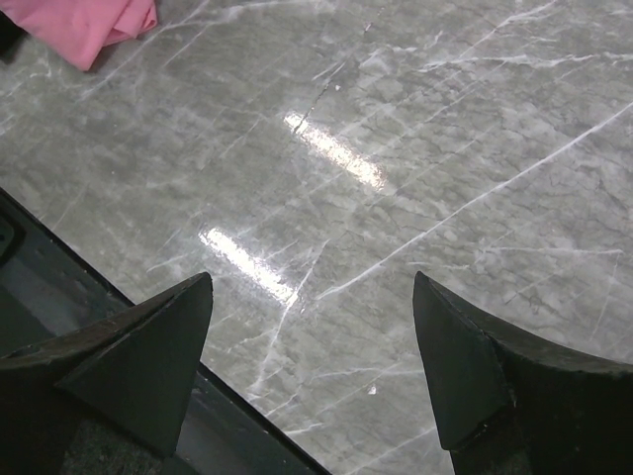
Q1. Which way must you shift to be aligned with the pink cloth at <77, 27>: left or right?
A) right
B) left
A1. B) left

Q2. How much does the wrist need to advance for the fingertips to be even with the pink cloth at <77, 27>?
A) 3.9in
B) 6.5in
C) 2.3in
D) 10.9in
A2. D) 10.9in

